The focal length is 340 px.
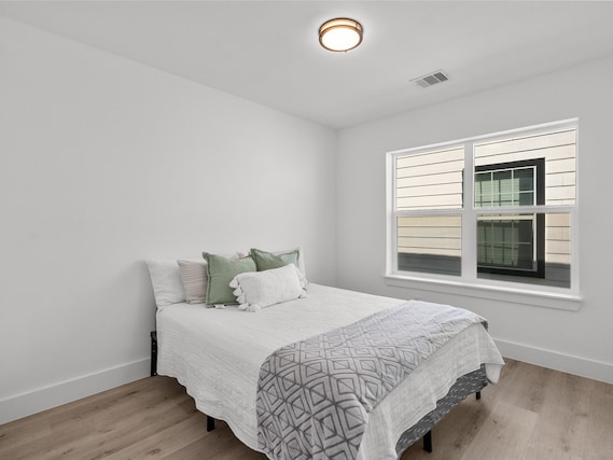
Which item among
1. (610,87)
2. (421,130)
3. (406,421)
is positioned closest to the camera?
(406,421)

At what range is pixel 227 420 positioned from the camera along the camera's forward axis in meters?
1.87

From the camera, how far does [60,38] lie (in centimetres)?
242

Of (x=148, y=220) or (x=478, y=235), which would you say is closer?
(x=148, y=220)

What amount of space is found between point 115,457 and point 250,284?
1.27 m

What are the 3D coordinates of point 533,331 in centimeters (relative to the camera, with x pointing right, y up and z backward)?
(201, -90, -293)

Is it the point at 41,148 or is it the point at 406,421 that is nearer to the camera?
the point at 406,421

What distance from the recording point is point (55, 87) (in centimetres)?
240

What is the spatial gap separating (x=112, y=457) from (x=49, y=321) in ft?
3.50

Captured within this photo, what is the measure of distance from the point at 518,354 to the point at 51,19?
4416 millimetres

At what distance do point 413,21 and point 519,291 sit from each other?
2421 mm

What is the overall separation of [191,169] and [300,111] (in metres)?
1.46

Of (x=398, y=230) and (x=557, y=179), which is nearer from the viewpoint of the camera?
(x=557, y=179)

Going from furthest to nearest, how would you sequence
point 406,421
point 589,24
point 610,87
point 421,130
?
point 421,130 > point 610,87 > point 589,24 > point 406,421

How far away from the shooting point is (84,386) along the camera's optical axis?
2.52 metres

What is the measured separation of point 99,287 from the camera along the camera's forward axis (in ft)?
8.48

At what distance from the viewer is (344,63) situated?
2.71 meters

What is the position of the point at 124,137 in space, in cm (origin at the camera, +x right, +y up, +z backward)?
(-141, 72, -270)

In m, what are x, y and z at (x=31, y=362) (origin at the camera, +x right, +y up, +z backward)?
(-1.82, -0.88, -2.32)

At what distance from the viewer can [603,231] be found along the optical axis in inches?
102

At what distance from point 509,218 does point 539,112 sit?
968 mm

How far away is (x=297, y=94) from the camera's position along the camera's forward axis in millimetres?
3351

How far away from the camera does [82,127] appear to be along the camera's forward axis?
2.50m
